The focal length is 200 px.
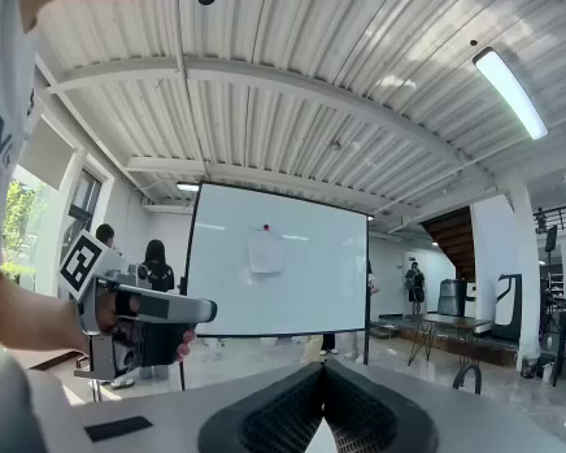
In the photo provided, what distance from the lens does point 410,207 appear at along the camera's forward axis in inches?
145.38

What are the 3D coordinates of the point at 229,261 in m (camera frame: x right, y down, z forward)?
(-0.318, 0.198, 1.150)

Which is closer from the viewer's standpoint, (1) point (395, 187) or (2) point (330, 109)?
(2) point (330, 109)

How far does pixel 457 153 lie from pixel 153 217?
19.367 feet

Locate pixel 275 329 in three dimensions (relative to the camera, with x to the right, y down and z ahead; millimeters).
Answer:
(-62, 616, 1100)

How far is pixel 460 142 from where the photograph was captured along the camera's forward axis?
178.9cm

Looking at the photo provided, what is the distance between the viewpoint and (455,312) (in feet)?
9.765

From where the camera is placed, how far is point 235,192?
128.2 cm

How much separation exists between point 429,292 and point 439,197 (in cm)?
302.4

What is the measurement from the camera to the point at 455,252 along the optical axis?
364.8cm

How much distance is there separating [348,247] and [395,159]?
6.296ft

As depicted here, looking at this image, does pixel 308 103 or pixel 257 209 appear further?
pixel 308 103

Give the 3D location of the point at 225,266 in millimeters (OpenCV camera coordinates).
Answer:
(-340, 225, 1135)

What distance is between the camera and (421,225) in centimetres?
395.9

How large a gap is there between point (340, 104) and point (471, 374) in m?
3.505

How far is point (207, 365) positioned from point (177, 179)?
3237 millimetres

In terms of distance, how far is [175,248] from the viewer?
14.385ft

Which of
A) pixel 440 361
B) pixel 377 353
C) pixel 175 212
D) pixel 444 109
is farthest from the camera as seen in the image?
pixel 175 212

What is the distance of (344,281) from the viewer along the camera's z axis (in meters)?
1.294

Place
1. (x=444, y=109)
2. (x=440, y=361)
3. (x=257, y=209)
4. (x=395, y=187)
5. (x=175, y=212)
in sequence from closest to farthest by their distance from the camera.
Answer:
(x=257, y=209) → (x=444, y=109) → (x=440, y=361) → (x=395, y=187) → (x=175, y=212)

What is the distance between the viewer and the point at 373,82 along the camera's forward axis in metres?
1.537

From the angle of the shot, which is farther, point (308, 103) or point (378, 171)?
point (378, 171)

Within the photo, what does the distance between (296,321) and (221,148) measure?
2.613 metres
